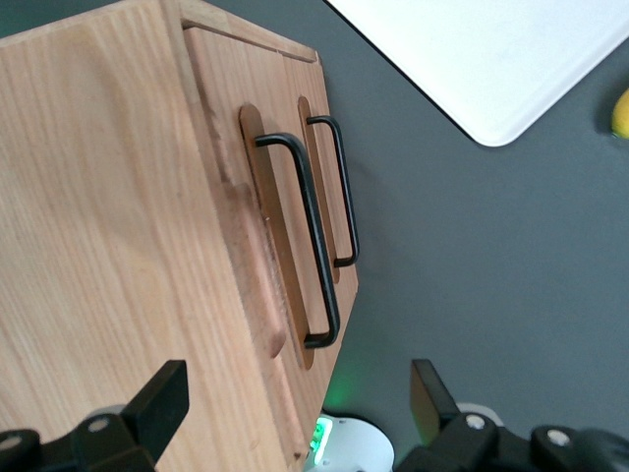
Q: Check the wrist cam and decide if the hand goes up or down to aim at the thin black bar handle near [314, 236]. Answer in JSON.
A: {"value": "up"}
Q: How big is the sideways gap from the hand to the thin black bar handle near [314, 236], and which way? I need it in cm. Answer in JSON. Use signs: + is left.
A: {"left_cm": -0.5}
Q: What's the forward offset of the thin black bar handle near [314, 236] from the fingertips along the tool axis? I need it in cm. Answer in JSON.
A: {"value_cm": 11.9}
